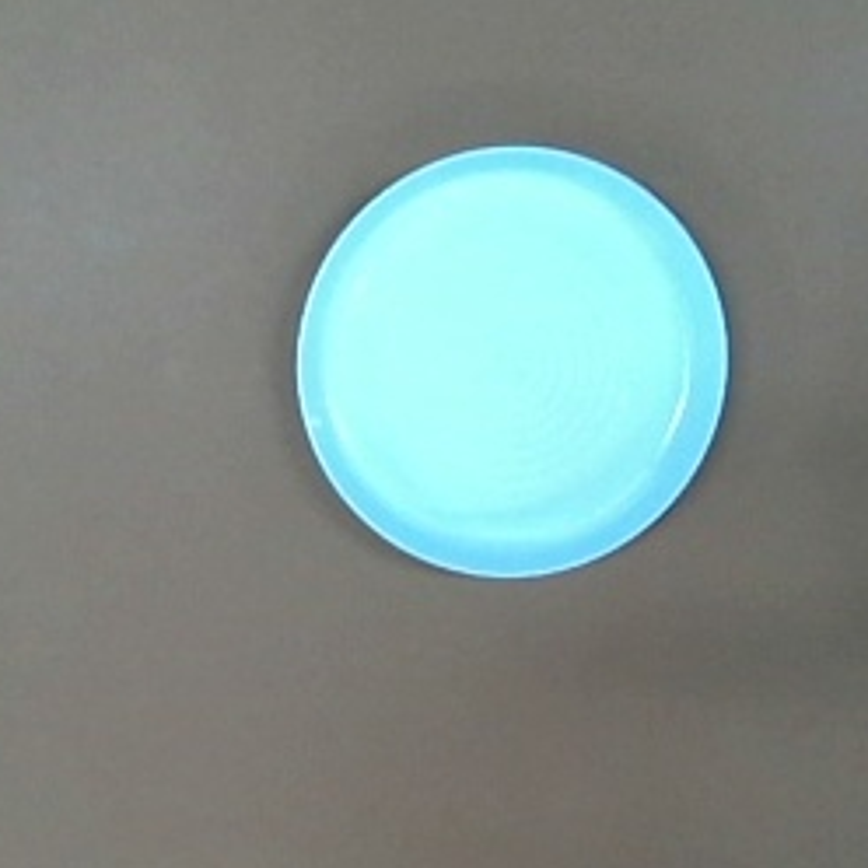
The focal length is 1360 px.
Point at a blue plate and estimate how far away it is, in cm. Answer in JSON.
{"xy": [516, 327], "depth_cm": 59.4}
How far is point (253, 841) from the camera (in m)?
0.656
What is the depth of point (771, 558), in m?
0.617
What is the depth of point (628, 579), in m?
0.622
